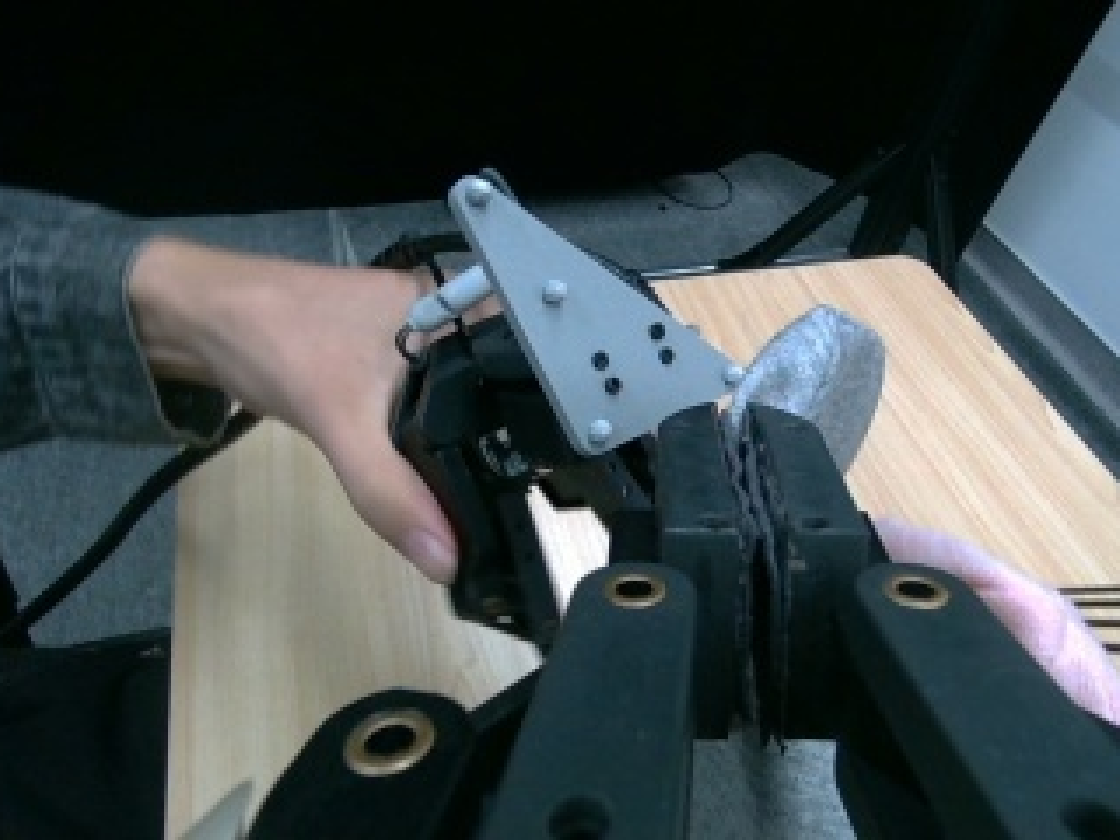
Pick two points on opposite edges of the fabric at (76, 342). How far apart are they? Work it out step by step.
Real size ≈ 7.5 cm
Edge pixels: (76, 204), (76, 435)
Size in pixels = 435 − 204 = 231 px
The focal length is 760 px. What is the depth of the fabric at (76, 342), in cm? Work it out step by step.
Distance from the camera = focal length × real size / size in pixels = 760 × 7.5 / 231 = 24.7 cm
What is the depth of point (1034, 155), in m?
1.604
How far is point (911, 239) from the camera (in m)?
1.685
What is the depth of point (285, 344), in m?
0.226
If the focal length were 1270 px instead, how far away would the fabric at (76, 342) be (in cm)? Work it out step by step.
Distance from the camera = focal length × real size / size in pixels = 1270 × 7.5 / 231 = 41.2 cm
